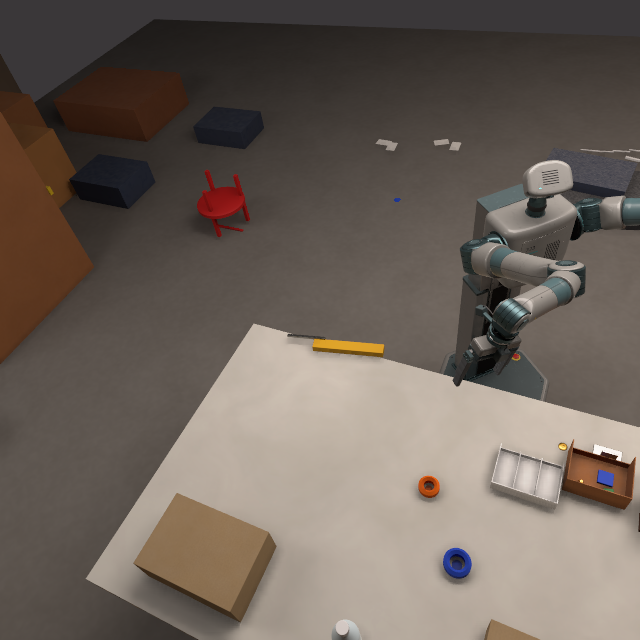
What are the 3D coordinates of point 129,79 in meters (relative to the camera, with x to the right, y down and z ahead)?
(-2.052, -2.590, 5.780)

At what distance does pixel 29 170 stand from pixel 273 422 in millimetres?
2634

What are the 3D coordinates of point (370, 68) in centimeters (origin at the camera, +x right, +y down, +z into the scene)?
(56.4, -280.7, 599.0)

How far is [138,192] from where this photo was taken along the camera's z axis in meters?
4.840

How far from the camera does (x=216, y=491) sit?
2053mm

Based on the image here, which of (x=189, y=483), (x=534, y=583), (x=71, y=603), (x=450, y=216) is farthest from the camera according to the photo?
(x=450, y=216)

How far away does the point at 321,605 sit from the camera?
1744mm

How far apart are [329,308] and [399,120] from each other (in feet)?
8.148

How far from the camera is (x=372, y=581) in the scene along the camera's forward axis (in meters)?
1.772

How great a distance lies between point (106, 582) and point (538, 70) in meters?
5.807

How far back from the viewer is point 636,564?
1705 mm

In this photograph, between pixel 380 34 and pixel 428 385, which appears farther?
pixel 380 34

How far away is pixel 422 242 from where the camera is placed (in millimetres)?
3988

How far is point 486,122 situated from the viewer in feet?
16.254

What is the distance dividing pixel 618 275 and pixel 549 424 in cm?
195.6

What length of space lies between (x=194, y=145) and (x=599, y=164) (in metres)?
3.654

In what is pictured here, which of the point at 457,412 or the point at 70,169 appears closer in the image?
the point at 457,412

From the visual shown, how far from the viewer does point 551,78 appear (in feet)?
17.487

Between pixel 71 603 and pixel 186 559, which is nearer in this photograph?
pixel 186 559

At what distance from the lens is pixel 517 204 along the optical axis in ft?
6.458

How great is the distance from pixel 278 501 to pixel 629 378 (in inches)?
85.97

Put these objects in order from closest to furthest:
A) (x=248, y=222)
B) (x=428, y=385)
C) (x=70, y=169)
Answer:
(x=428, y=385), (x=248, y=222), (x=70, y=169)

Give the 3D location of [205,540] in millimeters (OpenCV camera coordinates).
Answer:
(-382, 736, 1792)
